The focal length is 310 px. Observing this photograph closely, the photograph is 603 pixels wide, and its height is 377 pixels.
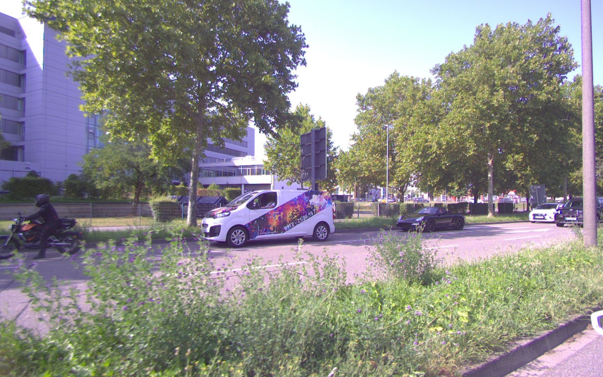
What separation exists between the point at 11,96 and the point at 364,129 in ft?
180

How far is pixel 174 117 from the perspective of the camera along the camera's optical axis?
51.4 feet

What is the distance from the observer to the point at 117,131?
43.7ft

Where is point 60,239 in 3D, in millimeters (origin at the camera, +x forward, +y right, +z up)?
(8655, -6656, -1360)

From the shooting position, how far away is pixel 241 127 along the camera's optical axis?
19.1 metres

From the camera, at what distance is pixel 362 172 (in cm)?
3486

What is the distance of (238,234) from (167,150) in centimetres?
1037

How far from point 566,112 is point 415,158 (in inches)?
442

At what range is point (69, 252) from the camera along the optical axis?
853 cm

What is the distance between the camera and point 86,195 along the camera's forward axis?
29473 mm

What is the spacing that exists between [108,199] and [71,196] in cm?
289

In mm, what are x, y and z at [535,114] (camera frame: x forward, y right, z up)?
(24564, 18573, 5651)

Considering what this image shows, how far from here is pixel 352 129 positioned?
35.2 meters

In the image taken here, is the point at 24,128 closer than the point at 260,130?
No

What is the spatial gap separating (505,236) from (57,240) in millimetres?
15213

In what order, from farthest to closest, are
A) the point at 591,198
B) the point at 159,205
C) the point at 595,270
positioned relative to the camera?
the point at 159,205 > the point at 591,198 > the point at 595,270

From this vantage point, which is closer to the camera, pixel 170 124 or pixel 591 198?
pixel 591 198

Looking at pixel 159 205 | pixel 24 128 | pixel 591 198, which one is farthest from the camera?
pixel 24 128

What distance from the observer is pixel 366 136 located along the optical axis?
33.5 metres

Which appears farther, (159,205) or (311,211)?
(159,205)

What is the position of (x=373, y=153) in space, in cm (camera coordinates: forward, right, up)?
(3244, 753, 346)

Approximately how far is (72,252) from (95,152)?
19049 millimetres

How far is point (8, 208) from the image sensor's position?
75.5 feet
